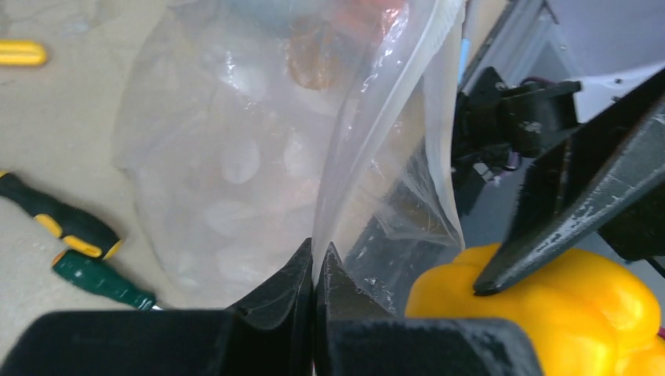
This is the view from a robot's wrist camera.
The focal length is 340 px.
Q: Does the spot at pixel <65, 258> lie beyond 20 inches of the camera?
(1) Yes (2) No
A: 2
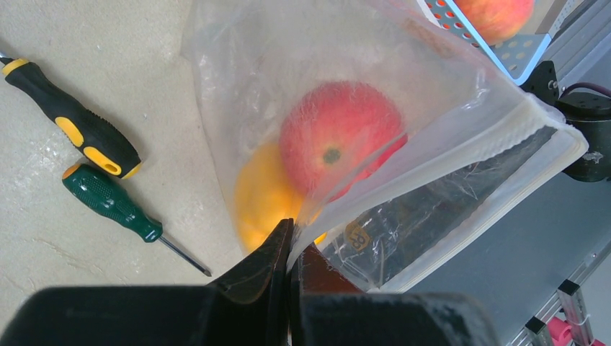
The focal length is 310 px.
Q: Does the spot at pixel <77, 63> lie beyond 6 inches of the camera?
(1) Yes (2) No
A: 1
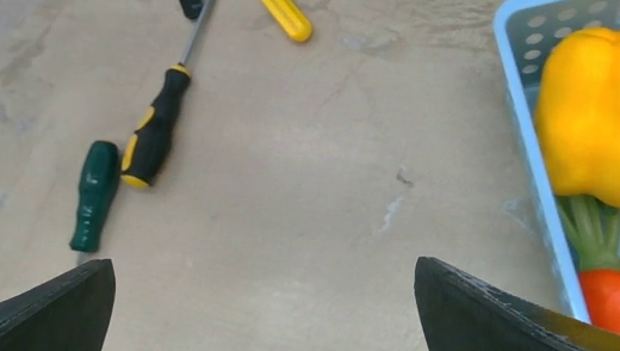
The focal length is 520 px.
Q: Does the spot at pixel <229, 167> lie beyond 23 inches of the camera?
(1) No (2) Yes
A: 1
